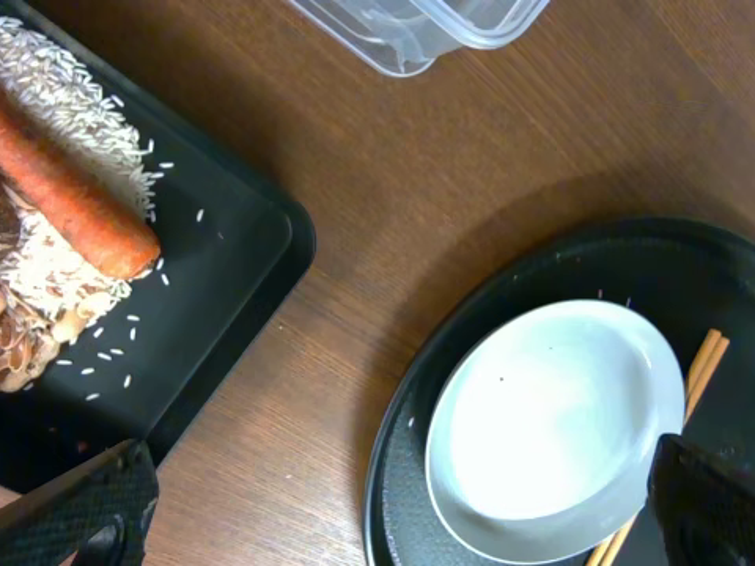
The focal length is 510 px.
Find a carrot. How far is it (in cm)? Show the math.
Location: (110, 236)
Edges: (8, 174), (45, 137)
Span in pixels = √((45 - 8)² + (174 - 137)²) = 52 px
True span ≈ 2.2 cm
Depth = focal length × true span / span in pixels = 510 × 2.2 / 52 = 21.6 cm
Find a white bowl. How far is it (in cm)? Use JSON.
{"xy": [560, 401], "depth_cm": 34.5}
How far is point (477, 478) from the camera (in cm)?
34.2
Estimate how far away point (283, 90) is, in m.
0.266
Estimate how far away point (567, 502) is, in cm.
36.3
